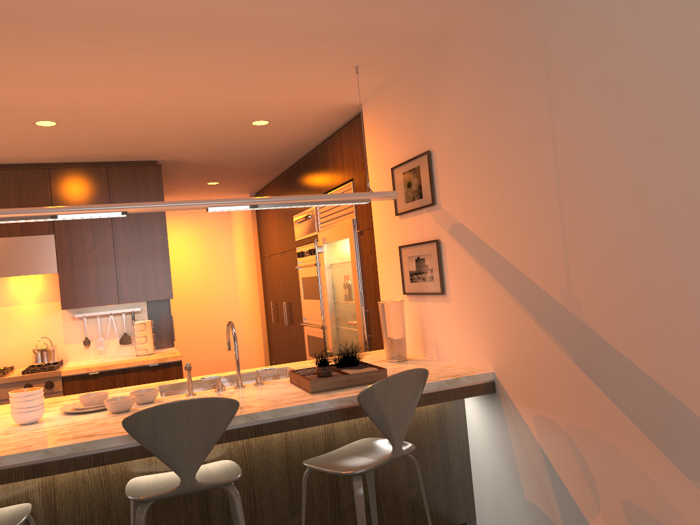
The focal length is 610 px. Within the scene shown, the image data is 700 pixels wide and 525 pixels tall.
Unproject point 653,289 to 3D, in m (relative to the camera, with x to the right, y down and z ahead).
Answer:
(0.99, 0.09, 1.98)

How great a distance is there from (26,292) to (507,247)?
4.24m

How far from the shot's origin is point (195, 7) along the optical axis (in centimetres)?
249

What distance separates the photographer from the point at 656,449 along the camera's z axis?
6.64 ft

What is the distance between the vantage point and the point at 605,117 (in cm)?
211

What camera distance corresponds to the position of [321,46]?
304 cm

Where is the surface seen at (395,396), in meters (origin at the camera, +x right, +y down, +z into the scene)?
(0.18, 0.52, 2.35)

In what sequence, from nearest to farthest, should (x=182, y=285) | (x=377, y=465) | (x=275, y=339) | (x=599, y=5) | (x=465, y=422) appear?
(x=599, y=5) < (x=377, y=465) < (x=465, y=422) < (x=275, y=339) < (x=182, y=285)

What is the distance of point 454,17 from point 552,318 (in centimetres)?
146

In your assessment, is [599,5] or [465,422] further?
[465,422]

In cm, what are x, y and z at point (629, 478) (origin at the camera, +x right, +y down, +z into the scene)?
(99, 76, 215)

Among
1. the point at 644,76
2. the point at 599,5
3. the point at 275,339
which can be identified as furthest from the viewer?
the point at 275,339

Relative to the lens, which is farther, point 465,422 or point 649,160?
point 465,422

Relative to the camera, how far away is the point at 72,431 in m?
2.47

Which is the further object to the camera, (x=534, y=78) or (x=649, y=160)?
(x=534, y=78)

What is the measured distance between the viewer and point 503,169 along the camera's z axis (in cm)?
269

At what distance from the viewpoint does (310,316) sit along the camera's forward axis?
5820mm

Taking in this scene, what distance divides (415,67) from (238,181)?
3.79 meters

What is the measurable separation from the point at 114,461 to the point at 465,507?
70.7 inches

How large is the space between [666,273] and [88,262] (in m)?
4.46

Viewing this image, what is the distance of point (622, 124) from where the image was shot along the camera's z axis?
204 centimetres

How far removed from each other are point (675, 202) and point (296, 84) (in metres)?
2.33

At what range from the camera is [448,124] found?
3096mm
